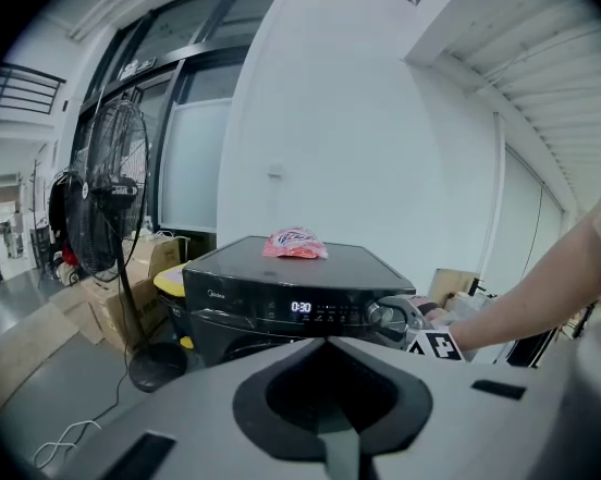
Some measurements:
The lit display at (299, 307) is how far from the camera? Looks like 33.5 centimetres.
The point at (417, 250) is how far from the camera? Looks like 102.7 centimetres.
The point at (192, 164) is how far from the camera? Looks like 135.1 centimetres.
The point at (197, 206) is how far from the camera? Looks like 141.4 centimetres.
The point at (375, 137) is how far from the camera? Looks like 91.7 centimetres.
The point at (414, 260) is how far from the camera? Looks like 104.2 centimetres.
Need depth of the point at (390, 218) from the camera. Estimated at 100.5 centimetres.
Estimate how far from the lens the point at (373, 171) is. Around 96.0 centimetres.
